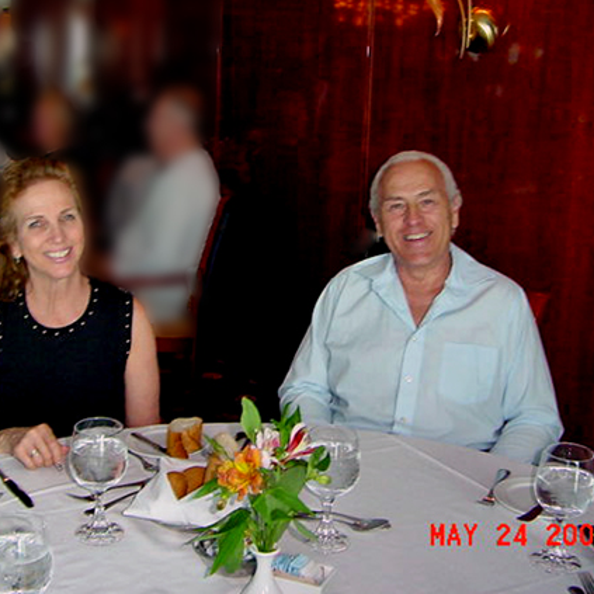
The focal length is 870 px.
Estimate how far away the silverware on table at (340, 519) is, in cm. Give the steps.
Edges: (299, 515), (390, 527)
Actual size ≈ 13.3 cm
Apparent size = √((390 - 299)² + (527 - 515)²) = 92 px
Distance from the camera = focal length · actual size / apparent size = 870 · 13.3 / 92 = 125.8 cm
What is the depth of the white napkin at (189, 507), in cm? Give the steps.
Edges: (144, 485), (238, 505)
Actual size ≈ 13.6 cm
Apparent size = √((238 - 144)² + (505 - 485)²) = 96 px
Distance from the camera = focal length · actual size / apparent size = 870 · 13.6 / 96 = 123.2 cm
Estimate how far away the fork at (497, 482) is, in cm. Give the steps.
Edges: (507, 469), (485, 504)
Actual size ≈ 6.7 cm
Apparent size = √((507 - 485)² + (504 - 469)²) = 41 px
Distance from the camera = focal length · actual size / apparent size = 870 · 6.7 / 41 = 142.2 cm
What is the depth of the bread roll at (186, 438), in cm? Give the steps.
Edges: (184, 417), (184, 459)
Actual size ≈ 7.0 cm
Apparent size = 459 - 417 = 42 px
Distance from the camera = focal length · actual size / apparent size = 870 · 7.0 / 42 = 145.0 cm
